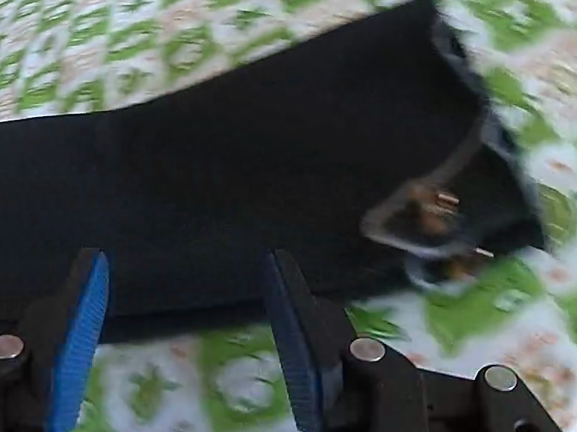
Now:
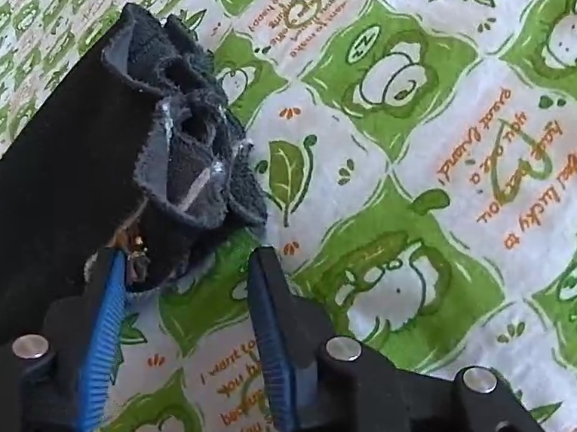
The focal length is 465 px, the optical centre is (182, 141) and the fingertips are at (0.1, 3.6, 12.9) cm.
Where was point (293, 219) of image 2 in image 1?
[563, 256]
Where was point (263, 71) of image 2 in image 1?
[535, 118]
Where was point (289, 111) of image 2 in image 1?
[558, 164]
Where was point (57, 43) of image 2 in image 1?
out of view
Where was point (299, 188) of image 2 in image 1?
[570, 231]
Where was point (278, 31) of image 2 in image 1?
[547, 87]
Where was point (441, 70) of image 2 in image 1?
out of view
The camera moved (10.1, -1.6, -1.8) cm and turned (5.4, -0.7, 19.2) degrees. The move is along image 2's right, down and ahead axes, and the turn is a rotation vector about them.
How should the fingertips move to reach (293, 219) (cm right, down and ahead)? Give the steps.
Match in image 1: (563, 256)
Lens distortion: too large to triangulate
Estimated depth ≈ 12.1 cm
Right of the camera = (x - centre x) * depth / focal length = (293 - 182) * 12.1 / 465 = 2.9 cm
Down from the camera = (y - centre y) * depth / focal length = (219 - 141) * 12.1 / 465 = 2.0 cm
From the fingertips = (right, down, depth) - fingertips = (2.9, 2.0, 12.1) - (0.1, 3.6, 12.9) = (2.8, -1.6, -0.8) cm
If I closed now, would that point be between the fingertips? maybe
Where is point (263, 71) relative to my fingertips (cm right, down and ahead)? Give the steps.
Match in image 1: (535, 118)
Lens distortion: too large to triangulate
Estimated depth ≈ 15.7 cm
Right of the camera = (x - centre x) * depth / focal length = (263 - 182) * 15.7 / 465 = 2.7 cm
Down from the camera = (y - centre y) * depth / focal length = (71 - 141) * 15.7 / 465 = -2.4 cm
From the fingertips = (right, down, depth) - fingertips = (2.7, -2.4, 15.7) - (0.1, 3.6, 12.9) = (2.6, -6.0, 2.8) cm
If I closed now, would that point be between the fingertips? no
